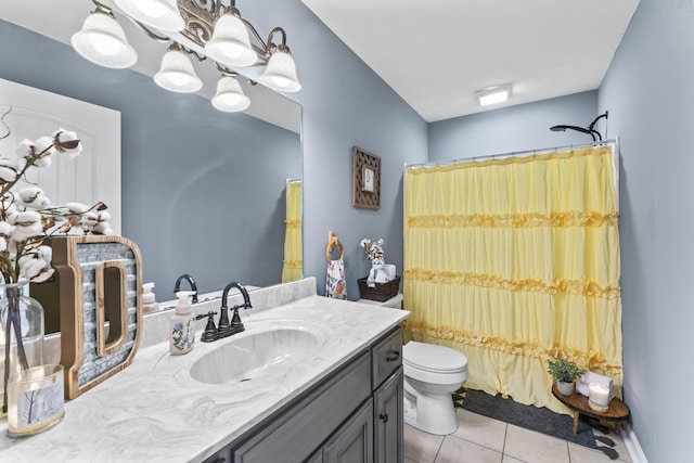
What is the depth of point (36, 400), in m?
0.552
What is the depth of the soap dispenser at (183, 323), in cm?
91.9
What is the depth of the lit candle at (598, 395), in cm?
176.5
